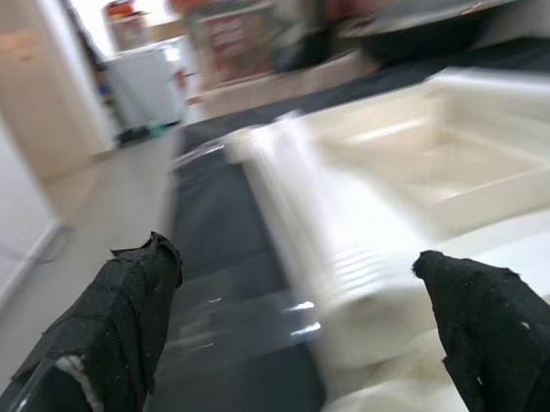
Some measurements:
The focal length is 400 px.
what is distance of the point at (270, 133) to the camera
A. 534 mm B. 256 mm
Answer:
A.
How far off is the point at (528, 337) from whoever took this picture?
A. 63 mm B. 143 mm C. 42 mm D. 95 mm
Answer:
A.
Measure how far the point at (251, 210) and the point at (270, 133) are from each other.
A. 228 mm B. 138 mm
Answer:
B.
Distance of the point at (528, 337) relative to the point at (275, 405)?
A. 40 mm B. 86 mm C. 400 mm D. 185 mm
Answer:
D.
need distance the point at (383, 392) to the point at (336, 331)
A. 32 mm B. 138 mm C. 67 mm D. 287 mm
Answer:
A.
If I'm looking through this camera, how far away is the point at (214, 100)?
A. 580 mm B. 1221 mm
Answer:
B.
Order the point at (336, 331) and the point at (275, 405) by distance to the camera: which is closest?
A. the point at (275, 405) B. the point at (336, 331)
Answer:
B.
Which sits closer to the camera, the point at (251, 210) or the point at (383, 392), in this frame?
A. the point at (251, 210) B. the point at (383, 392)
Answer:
B.
